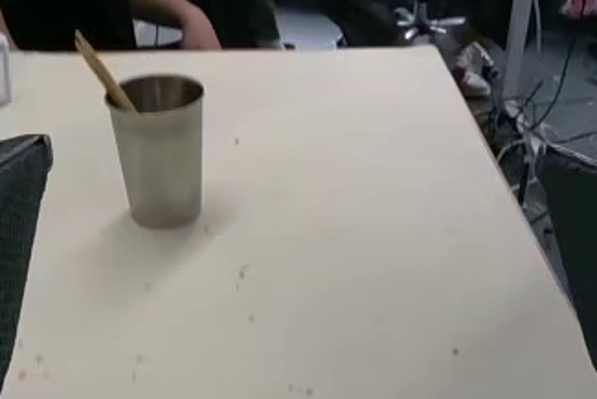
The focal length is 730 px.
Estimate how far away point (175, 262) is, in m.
0.448
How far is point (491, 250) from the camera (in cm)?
44.6
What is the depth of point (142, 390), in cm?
35.1
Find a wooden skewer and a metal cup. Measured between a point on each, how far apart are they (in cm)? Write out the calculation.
Wooden skewer: at (87, 52), depth ≈ 44.8 cm
Metal cup: at (160, 140), depth ≈ 45.1 cm
Gap across the image ≈ 7.1 cm
Depth gap = 45.1 − 44.8 = 0.3 cm
Straight-line distance = √(gap across the image² + depth gap²) = √(7.1² + 0.3²) = 7.1 cm
